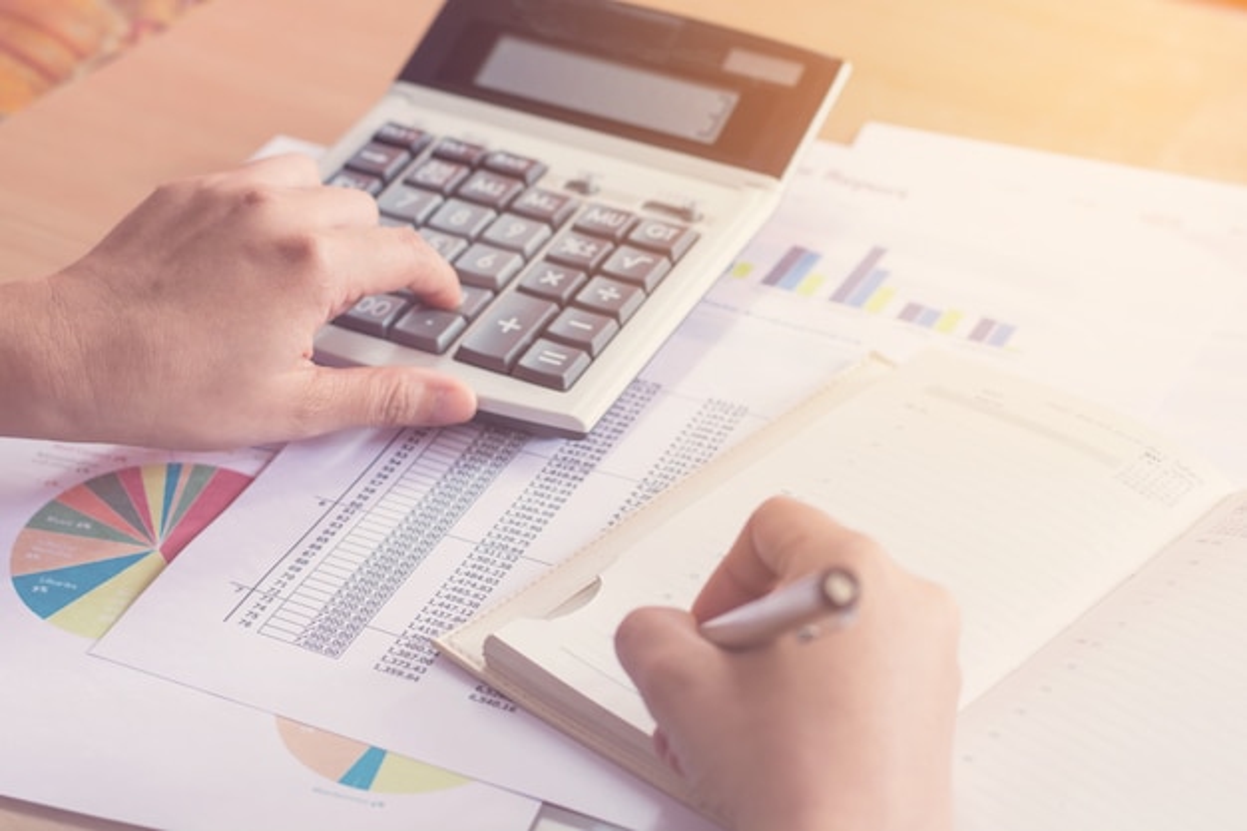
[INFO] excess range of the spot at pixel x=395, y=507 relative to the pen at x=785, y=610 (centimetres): 14.5
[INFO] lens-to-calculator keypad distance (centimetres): 74.0
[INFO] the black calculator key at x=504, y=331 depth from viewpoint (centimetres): 71.2
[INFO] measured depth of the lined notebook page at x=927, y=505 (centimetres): 66.2
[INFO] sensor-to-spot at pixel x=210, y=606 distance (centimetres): 64.6
